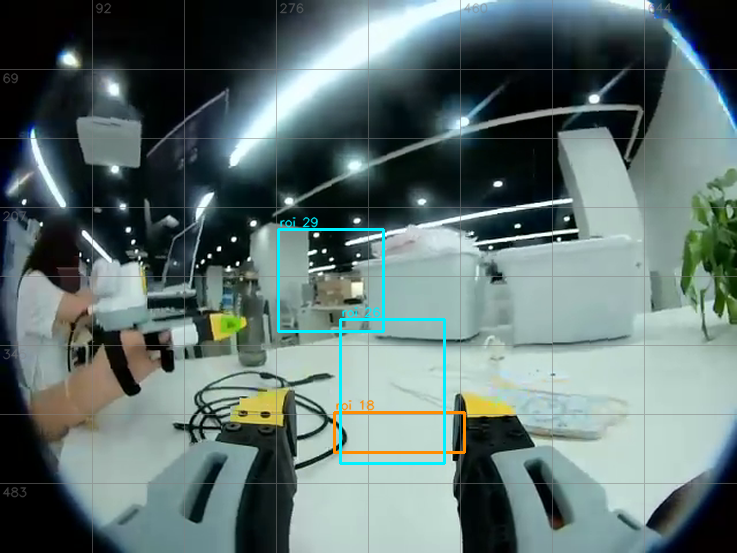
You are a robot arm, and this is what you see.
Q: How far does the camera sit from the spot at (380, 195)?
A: ~4.55 metres
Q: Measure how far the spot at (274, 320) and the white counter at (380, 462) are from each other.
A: ~4.86 metres
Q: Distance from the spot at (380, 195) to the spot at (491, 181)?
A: ~2.14 metres
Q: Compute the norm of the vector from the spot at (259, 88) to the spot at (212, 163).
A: ~1.91 metres
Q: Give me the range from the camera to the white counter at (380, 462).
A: ~0.17 metres
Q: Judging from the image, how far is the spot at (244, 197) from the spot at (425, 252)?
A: ~4.54 metres
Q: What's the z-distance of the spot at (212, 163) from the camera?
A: ~0.59 metres
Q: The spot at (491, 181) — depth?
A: ~3.94 metres
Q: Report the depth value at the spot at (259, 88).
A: ~1.61 metres
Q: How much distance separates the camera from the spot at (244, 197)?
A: ~3.98 metres
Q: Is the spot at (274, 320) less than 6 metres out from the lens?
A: Yes
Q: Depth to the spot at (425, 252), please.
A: ~0.70 metres
